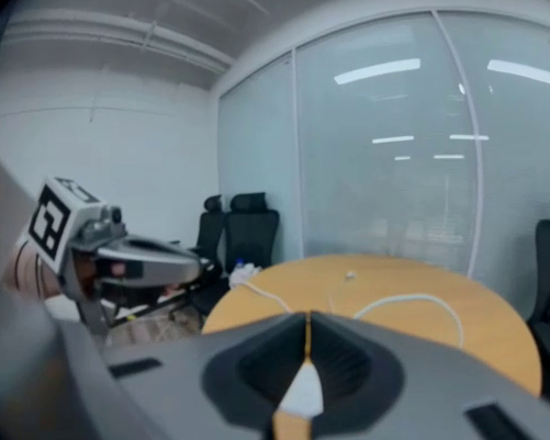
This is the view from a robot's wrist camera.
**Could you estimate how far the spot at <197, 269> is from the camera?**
The depth is 17.3 centimeters.

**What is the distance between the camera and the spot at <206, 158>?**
Around 196.0 centimeters.

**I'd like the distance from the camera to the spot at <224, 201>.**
183.0 centimeters from the camera.

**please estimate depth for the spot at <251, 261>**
Approximately 128.5 centimeters.

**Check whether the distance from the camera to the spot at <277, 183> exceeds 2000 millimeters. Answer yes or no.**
no

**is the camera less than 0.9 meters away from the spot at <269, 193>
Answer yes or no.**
no

